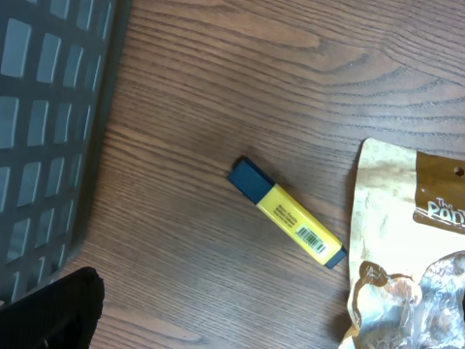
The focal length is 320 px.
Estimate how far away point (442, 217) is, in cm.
22.5
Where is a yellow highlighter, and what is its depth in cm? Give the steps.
Pixel: (250, 179)
Edges: (234, 166), (339, 261)
Size in pixels = √((339 − 234)² + (261 − 166)²) = 142 px
Physical size ≈ 11.5 cm
Distance = focal length × physical size ÷ size in pixels = 320 × 11.5 ÷ 142 = 25.9 cm
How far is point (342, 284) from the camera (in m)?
0.275
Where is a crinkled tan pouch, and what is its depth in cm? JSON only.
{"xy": [452, 214], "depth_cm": 22.5}
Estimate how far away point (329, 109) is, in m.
0.256
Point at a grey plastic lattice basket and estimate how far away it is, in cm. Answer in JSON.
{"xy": [41, 45], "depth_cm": 16.0}
